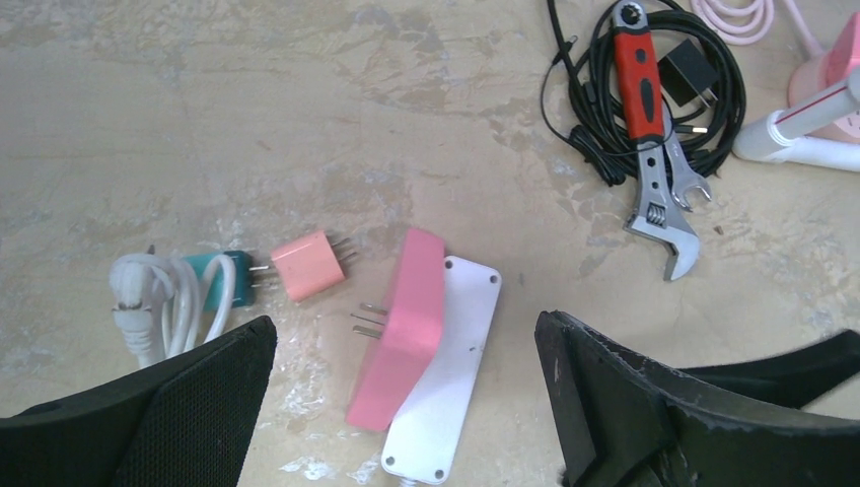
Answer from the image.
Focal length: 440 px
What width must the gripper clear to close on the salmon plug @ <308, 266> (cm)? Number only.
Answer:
4.1
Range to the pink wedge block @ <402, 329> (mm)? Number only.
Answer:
230
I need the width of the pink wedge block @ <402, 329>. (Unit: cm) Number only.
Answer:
3.1
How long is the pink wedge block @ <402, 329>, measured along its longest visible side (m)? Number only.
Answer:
0.146
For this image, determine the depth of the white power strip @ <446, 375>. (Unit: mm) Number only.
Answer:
315
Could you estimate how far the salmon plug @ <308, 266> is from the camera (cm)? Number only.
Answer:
31.5
